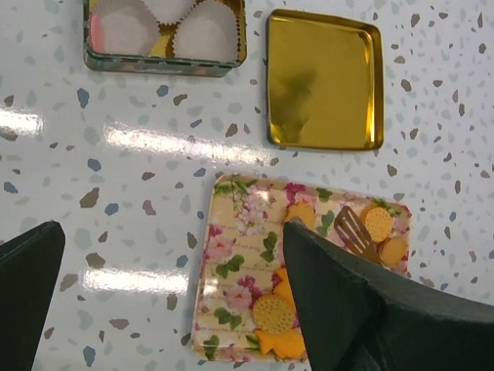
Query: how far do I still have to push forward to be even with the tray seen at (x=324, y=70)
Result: It's 35.1 centimeters.
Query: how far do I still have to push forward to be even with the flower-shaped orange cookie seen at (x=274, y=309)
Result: It's 8.6 centimeters.
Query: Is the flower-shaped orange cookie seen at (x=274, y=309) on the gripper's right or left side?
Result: Right, as far as I can tell.
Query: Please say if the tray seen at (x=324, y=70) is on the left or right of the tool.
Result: Going by the photo, right.
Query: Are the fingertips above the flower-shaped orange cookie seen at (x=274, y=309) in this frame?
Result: Yes.
